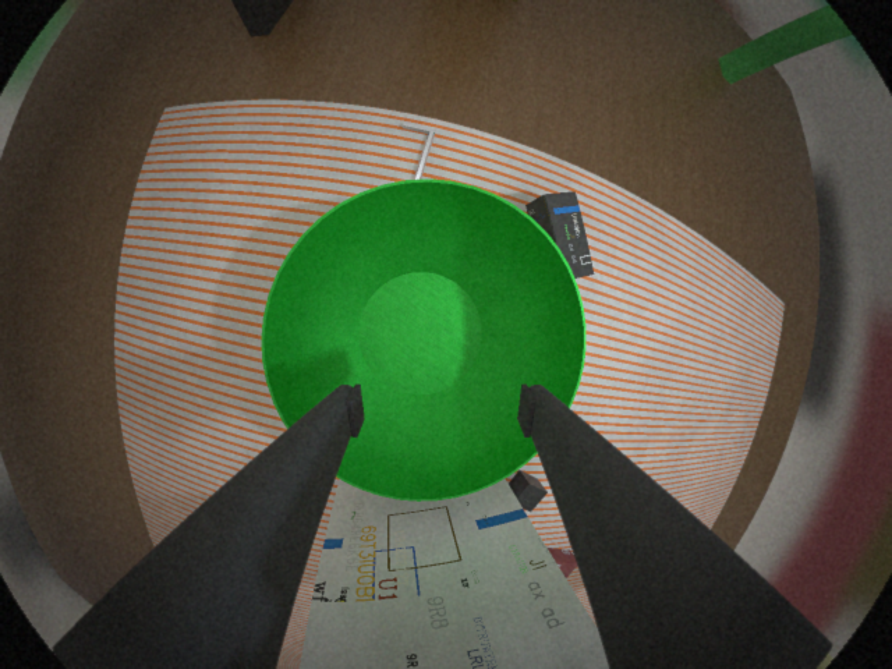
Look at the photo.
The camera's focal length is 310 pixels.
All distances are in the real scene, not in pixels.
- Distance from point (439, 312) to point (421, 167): 10.4 centimetres
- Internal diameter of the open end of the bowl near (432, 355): 16.6 centimetres
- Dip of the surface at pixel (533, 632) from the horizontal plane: 90°
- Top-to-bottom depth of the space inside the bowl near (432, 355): 7.0 centimetres
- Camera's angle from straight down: 12°
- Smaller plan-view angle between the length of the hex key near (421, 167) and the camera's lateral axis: 76°
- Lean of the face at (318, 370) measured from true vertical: 36°
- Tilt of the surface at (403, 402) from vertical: 49°
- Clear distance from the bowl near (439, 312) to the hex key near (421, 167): 3.2 centimetres
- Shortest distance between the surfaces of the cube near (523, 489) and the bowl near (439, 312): 6.9 centimetres
